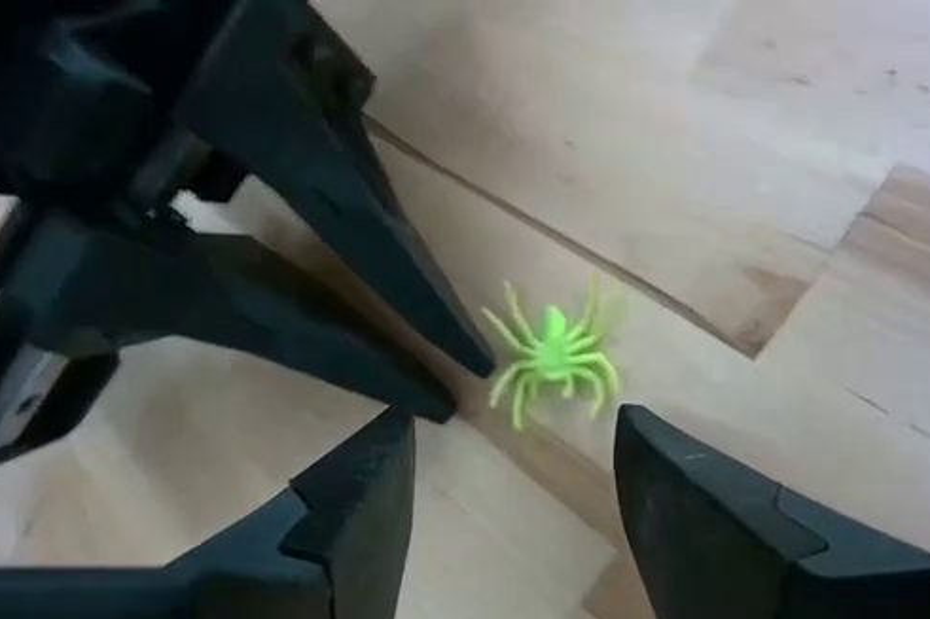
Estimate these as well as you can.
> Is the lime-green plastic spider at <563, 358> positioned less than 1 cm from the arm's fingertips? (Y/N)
N
